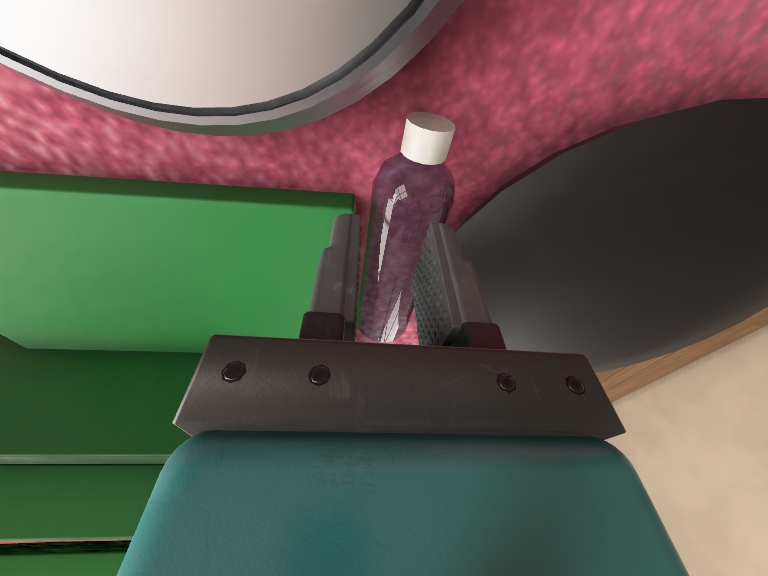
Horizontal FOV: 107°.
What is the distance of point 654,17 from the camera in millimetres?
115

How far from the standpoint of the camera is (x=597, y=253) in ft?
0.515

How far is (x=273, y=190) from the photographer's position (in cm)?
16.7

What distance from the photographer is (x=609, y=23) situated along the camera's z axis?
0.382 ft

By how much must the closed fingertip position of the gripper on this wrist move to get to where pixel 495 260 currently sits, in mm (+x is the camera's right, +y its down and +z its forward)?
(64, 0, 39)

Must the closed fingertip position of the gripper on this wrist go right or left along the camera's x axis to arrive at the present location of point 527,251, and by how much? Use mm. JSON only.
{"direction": "right", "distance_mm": 80}

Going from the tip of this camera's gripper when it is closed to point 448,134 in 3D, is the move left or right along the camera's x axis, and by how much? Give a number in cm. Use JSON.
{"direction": "right", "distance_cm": 2.5}

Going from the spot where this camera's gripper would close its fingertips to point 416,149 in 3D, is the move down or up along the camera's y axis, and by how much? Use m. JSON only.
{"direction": "up", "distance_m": 0.044}

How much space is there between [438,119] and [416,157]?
20 millimetres

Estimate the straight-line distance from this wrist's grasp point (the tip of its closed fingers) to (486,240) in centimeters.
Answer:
6.9

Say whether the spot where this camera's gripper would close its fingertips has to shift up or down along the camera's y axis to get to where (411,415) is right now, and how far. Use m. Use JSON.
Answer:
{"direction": "down", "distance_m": 0.043}

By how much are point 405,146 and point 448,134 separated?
19 mm

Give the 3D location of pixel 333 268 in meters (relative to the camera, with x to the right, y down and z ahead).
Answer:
(-0.016, -0.006, 0.091)

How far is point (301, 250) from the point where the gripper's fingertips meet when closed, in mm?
79

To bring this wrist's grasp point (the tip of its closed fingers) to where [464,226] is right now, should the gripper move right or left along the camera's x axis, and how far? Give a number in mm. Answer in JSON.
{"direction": "right", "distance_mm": 46}

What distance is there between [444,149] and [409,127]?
18 millimetres

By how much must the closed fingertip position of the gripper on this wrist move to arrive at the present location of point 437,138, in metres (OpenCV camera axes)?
(0.020, -0.046, -0.011)

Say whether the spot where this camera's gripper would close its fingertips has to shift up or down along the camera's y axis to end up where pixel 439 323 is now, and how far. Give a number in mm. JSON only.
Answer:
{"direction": "down", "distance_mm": 28}

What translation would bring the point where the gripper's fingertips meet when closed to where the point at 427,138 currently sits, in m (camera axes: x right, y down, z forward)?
(0.016, -0.046, -0.012)

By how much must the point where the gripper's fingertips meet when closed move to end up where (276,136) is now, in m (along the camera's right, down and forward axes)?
(-0.059, -0.063, 0.018)
